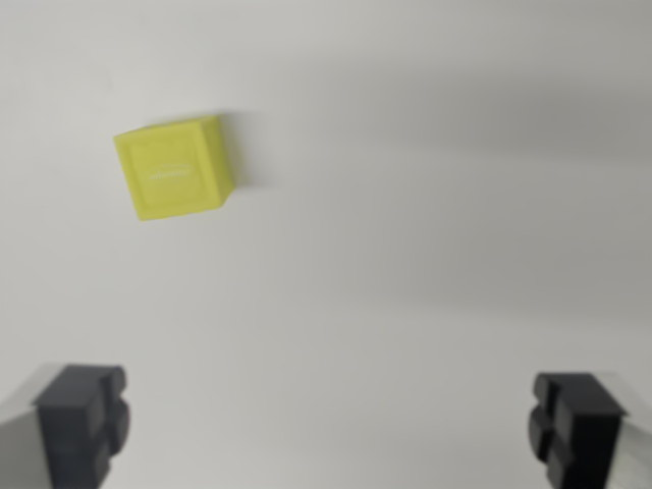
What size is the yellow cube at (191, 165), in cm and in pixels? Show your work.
Physical span ≈ 6.6 cm
Edge pixels: (127, 180), (226, 157)
Apparent span = √((226 − 127)² + (180 − 157)²) = 102 px
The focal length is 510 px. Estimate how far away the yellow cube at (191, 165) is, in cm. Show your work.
Depth = focal length × physical span / apparent span = 510 × 6.6 / 102 = 33.0 cm
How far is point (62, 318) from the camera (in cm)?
40.6
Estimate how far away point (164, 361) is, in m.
0.421
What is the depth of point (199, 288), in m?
0.402
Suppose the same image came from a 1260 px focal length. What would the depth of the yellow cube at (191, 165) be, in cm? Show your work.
Depth = focal length × physical span / apparent span = 1260 × 6.6 / 102 = 81.5 cm
